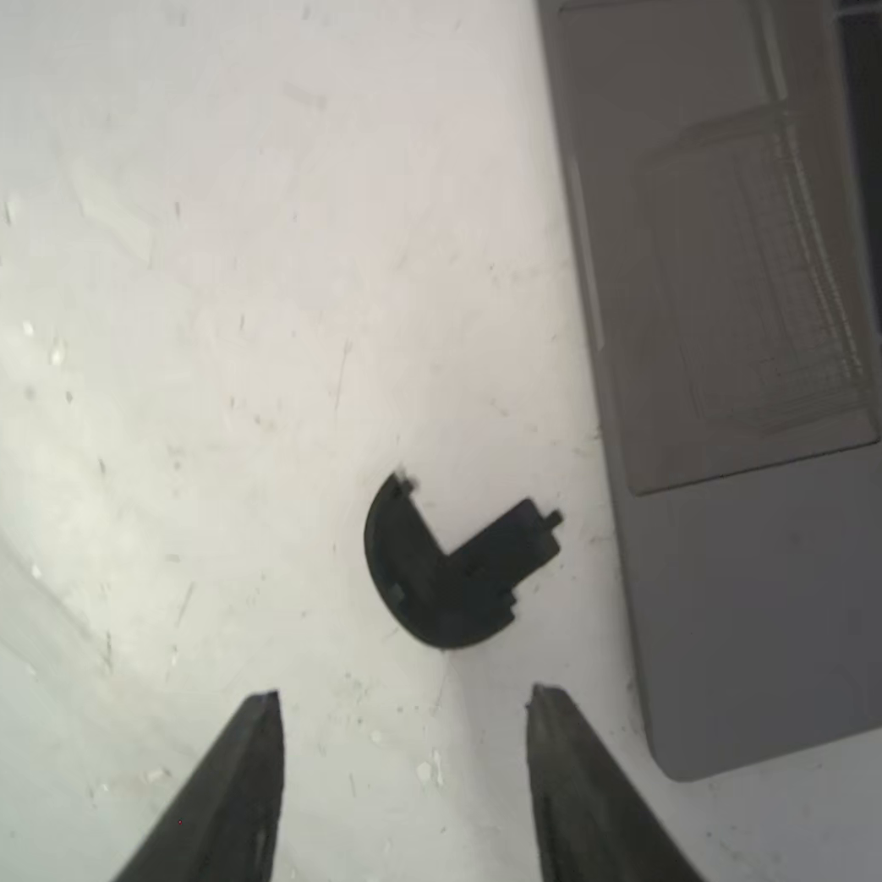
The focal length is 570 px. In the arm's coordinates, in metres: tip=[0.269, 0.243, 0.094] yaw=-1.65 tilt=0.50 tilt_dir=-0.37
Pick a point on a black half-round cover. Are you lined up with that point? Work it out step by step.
Black half-round cover: at (441, 580)
Going straight down, the gripper lands at: (362, 585)
Gap right in the picture ≈ 0.025 m
Gap up in the picture ≈ 0.000 m
Picture right, in the arm's axes = (cos(yaw), sin(yaw)) = (cos(-1.65), sin(-1.65)) = (-0.079, -0.997)
Picture up, in the arm's axes = (-sin(yaw), cos(yaw)) = (0.997, -0.079)
Move = gap right * picture right + gap up * picture up = 0.025 * (-0.079, -0.997) + 0.000 * (0.997, -0.079) = (-0.002, -0.025) m
Goal = tip + move = (0.269, 0.243) + (-0.002, -0.025) = (0.267, 0.218) m
Length of the move = sqrt((-0.002)^2 + (-0.025)^2) = 0.025 m
Lined up (within 0.02 m)? 0.025 >= 0.02, so no
